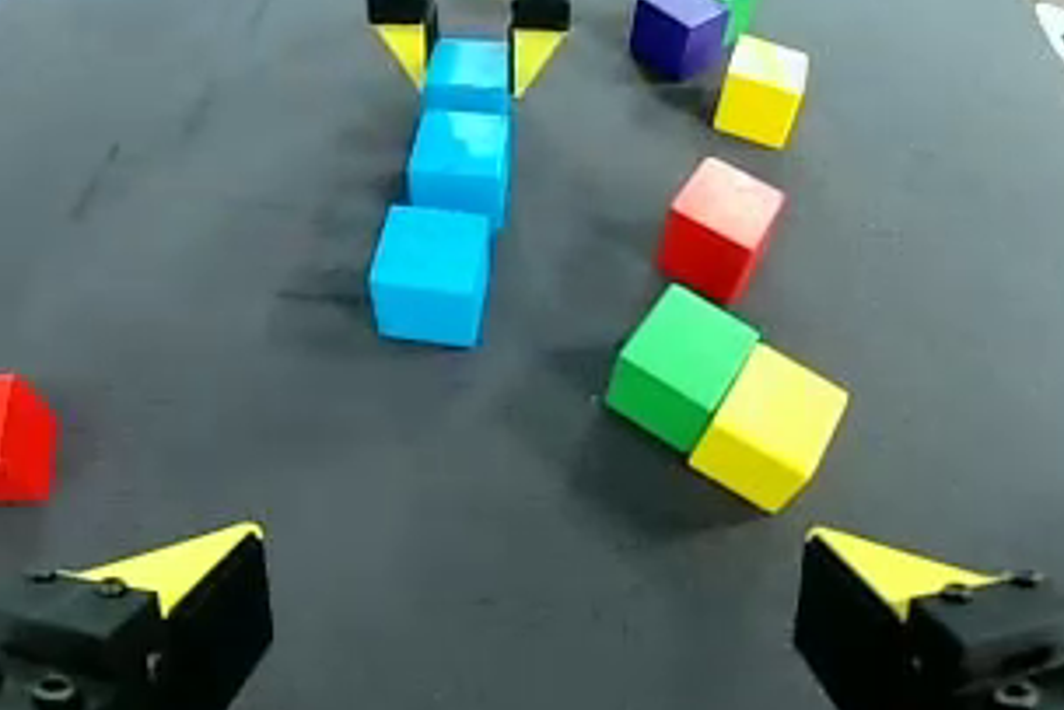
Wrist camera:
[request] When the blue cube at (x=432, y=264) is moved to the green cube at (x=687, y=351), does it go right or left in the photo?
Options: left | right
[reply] right
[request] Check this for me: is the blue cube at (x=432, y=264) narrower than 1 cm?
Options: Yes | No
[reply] No
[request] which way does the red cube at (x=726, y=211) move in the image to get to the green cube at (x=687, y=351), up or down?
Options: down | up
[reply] down
